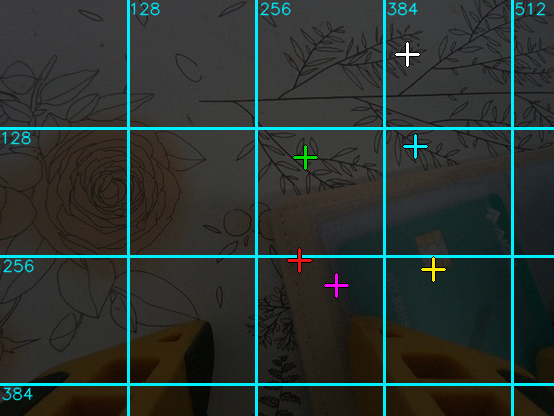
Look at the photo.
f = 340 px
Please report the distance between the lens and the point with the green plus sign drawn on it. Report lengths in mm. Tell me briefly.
Close to 106 mm.
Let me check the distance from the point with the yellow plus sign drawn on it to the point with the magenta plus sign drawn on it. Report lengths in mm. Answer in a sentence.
It comes to 29 mm.
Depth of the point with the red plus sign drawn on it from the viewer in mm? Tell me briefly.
102 mm or so.
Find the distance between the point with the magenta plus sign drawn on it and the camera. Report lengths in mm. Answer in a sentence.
It's about 101 mm away.
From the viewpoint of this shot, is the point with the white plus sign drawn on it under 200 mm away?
Yes
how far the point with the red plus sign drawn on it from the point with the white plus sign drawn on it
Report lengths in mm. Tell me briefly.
roughly 78 mm
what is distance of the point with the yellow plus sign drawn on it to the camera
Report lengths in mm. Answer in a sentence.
That's 100 mm.
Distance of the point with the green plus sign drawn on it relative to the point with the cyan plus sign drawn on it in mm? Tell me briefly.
approx 37 mm
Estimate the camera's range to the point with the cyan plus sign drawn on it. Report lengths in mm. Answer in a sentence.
The depth is 111 mm.
